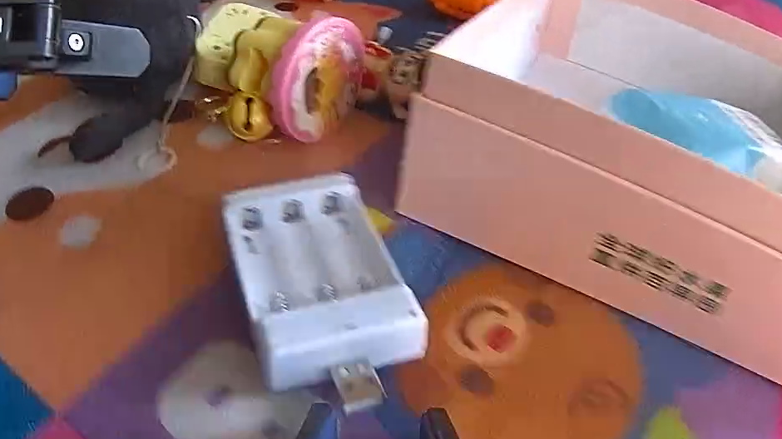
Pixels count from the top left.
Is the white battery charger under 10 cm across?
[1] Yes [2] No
[1] Yes
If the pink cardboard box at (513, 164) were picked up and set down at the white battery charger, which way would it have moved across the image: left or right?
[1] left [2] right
[1] left
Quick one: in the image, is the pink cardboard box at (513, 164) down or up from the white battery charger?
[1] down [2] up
[2] up
